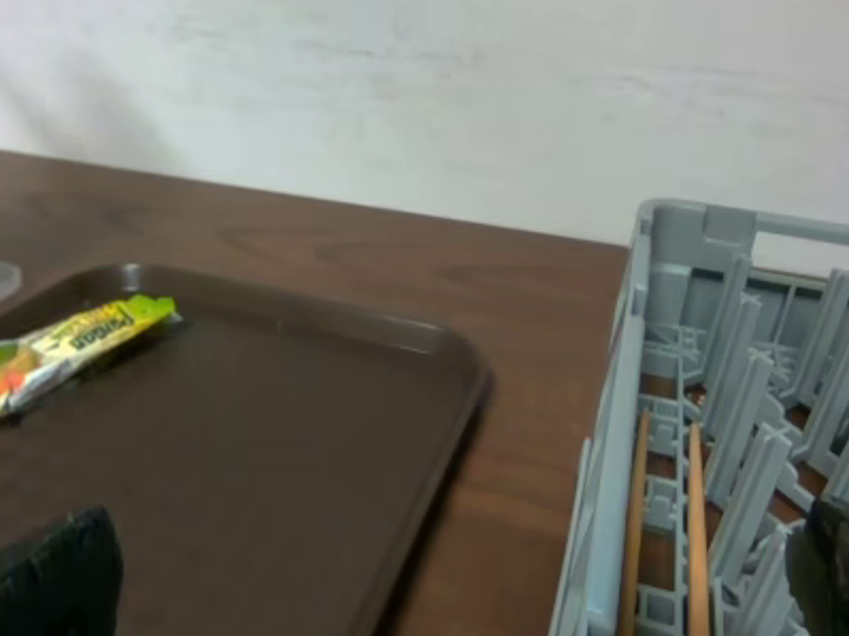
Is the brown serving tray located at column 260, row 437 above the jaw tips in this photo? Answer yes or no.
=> yes
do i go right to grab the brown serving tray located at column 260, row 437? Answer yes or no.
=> no
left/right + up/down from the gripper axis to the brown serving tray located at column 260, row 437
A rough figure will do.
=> 10 cm to the left / 14 cm down
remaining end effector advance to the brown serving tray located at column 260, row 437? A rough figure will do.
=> 23 cm
